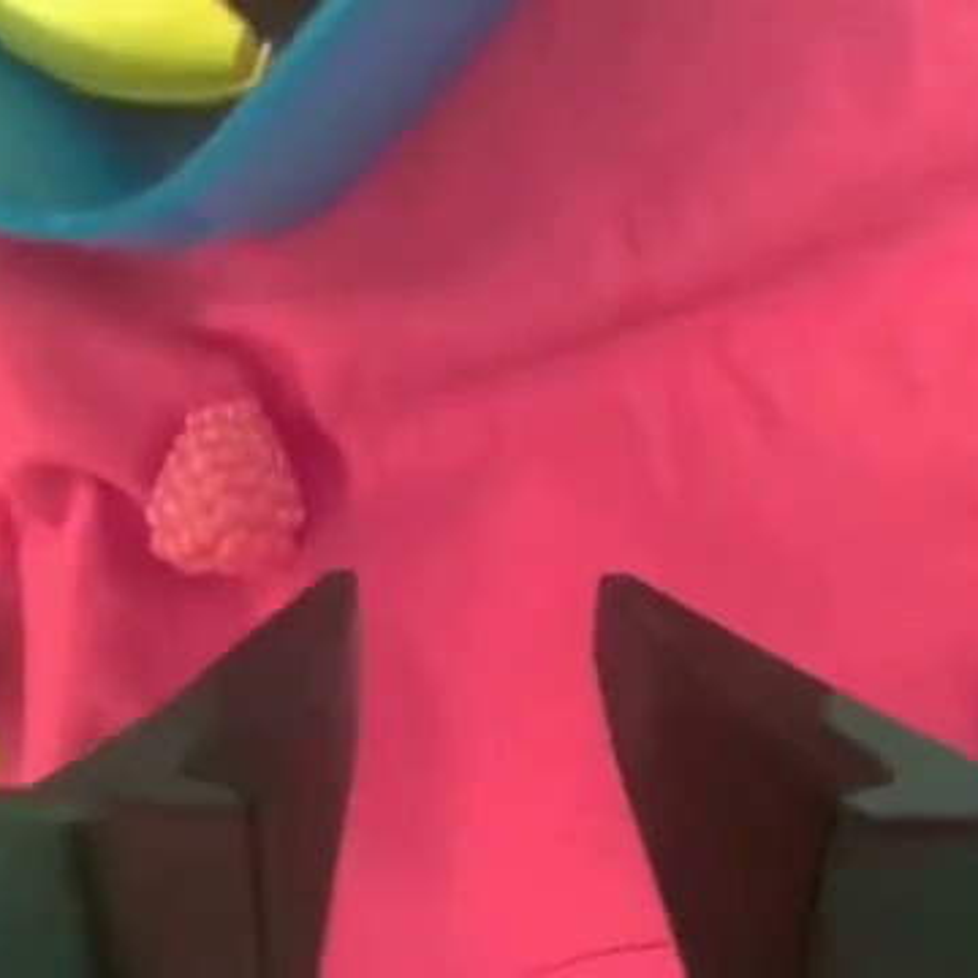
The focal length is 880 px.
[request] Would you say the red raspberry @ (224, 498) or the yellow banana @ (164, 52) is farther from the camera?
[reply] the red raspberry
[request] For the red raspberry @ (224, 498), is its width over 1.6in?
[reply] no
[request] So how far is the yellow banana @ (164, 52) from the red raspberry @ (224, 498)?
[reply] 6.2cm
